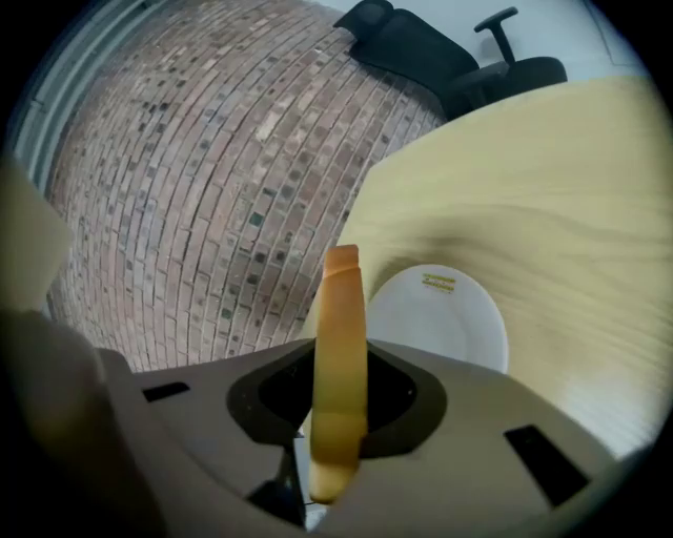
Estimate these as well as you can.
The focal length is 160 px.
Q: If you stretched a string from the plate at pixel (447, 314) straight to the bread at pixel (340, 337), how long would it be (inches)? A rough figure will do. Answer in JSON.
A: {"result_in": 4}
Q: Need the farther of the point at (390, 328) and the plate at pixel (447, 314) from the camera. Answer in JSON.
A: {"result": "point at (390, 328)"}
Q: I'd like the distance from the camera to the bread at pixel (340, 337). (in inches) A rough figure will do. Answer in JSON.
A: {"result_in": 3}
